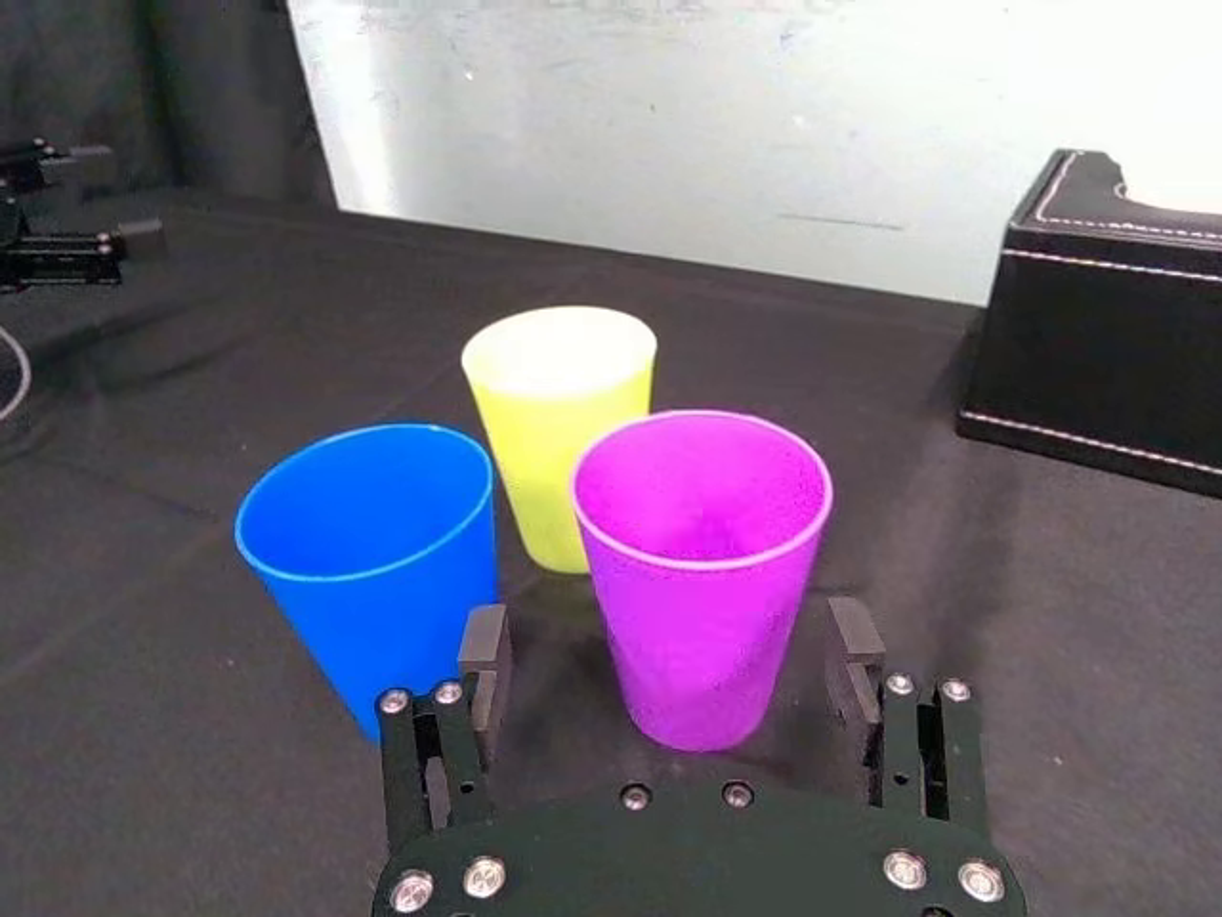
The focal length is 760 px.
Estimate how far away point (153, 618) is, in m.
0.272
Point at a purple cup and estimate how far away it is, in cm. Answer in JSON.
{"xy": [703, 572], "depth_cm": 15.9}
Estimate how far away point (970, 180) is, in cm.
63.3
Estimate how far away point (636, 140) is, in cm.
78.3
